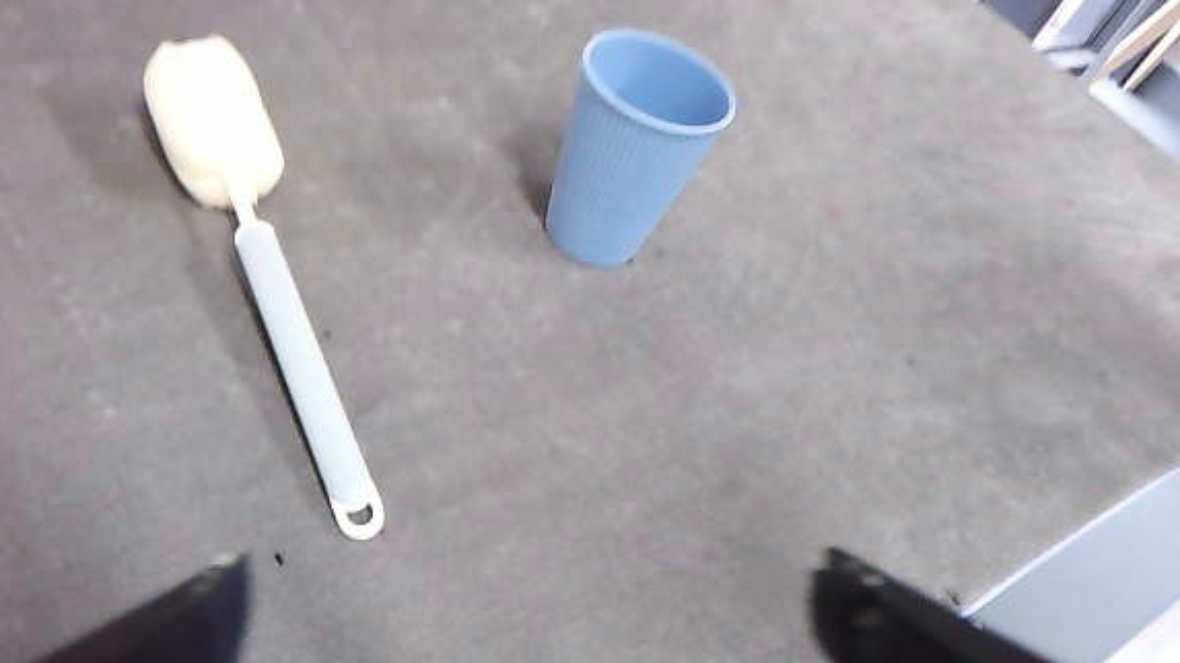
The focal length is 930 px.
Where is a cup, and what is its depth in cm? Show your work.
Location: (606, 182)
Edges: (617, 263), (668, 39)
Size in pixels = √((668 - 617)² + (263 - 39)²) = 230 px
Actual size ≈ 12.1 cm
Depth = focal length · actual size / size in pixels = 930 · 12.1 / 230 = 48.9 cm
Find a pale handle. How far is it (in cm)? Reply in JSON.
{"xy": [299, 353], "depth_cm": 40.2}
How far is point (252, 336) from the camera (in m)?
0.424
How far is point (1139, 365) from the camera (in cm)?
63.0
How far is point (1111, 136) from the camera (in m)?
0.851
